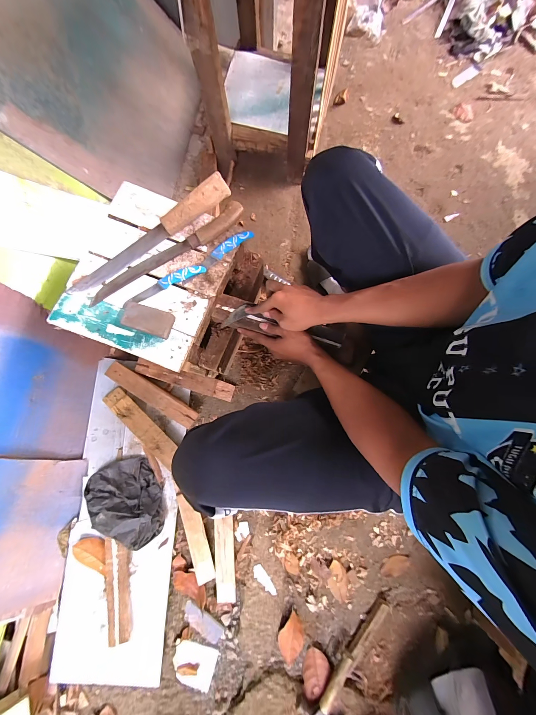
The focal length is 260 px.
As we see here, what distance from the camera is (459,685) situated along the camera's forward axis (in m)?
0.637

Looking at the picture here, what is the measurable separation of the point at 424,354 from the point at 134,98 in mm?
1193

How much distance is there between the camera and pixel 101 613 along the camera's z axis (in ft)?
2.398

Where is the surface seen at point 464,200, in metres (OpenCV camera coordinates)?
(0.767, -0.613, 1.028)

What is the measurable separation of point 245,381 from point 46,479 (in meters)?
0.598

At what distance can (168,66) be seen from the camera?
38.86 inches

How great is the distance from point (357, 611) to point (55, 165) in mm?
1537

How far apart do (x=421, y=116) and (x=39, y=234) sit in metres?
1.500

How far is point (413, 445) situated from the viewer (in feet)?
1.044

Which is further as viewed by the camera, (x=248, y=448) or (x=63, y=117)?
(x=63, y=117)

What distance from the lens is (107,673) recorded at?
2.347 ft

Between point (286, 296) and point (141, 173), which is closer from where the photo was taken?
point (286, 296)

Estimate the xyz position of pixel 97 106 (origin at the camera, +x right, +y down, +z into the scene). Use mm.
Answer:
(-512, -750, 789)

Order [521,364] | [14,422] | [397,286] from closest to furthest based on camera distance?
[521,364], [397,286], [14,422]

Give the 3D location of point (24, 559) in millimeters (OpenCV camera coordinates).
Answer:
(-633, 524, 685)

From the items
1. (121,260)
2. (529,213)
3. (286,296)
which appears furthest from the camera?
(529,213)

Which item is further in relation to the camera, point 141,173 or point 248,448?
point 141,173

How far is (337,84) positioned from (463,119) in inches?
22.19

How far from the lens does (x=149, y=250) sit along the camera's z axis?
1.810 ft

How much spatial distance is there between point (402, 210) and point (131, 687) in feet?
4.335

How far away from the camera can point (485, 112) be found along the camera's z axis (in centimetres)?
112.7

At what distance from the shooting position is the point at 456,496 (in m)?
0.220

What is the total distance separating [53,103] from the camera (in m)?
0.719
